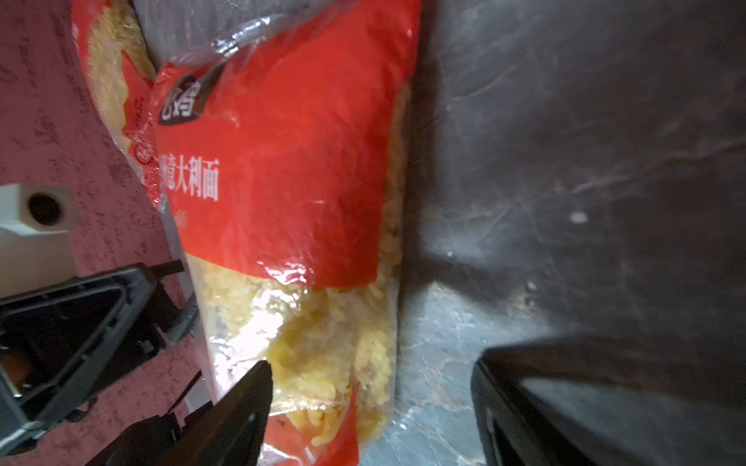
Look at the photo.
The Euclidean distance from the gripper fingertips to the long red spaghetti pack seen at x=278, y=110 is 0.091 m.
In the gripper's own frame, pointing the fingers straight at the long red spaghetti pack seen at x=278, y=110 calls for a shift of 0.028 m to the left and 0.080 m up.
